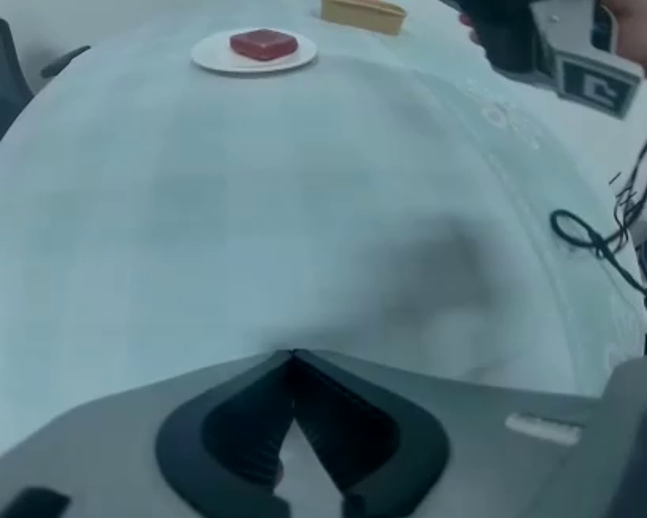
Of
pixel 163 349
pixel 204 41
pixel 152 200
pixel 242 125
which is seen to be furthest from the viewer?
pixel 204 41

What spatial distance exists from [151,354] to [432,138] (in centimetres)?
28.1

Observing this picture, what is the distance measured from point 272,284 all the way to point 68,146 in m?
0.23

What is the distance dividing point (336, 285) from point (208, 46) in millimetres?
322

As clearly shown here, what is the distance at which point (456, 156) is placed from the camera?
209 millimetres

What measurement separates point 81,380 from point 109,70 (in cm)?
36.2

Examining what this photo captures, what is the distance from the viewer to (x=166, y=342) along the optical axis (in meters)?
0.10

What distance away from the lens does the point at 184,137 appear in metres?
0.16

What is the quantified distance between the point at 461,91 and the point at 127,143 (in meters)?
0.42

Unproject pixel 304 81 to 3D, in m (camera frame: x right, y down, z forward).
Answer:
(-0.014, -0.187, 0.213)

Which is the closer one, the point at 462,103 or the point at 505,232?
the point at 505,232

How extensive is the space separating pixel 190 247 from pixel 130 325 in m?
0.06

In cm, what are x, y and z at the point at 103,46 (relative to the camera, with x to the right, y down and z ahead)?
(-35.7, -36.0, 20.5)

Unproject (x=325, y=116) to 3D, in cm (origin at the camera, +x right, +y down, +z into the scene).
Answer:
(0.5, -12.7, 19.4)

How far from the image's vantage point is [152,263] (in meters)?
0.12

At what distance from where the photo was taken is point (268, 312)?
0.12 meters

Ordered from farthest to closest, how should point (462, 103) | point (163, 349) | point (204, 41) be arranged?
point (462, 103), point (204, 41), point (163, 349)

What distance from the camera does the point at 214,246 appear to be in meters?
0.13

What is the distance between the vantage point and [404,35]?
36.2cm

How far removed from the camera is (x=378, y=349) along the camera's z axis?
0.13 metres

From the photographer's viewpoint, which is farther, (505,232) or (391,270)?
(505,232)

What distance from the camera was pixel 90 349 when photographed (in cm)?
9.0

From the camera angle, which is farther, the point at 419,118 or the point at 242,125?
the point at 419,118
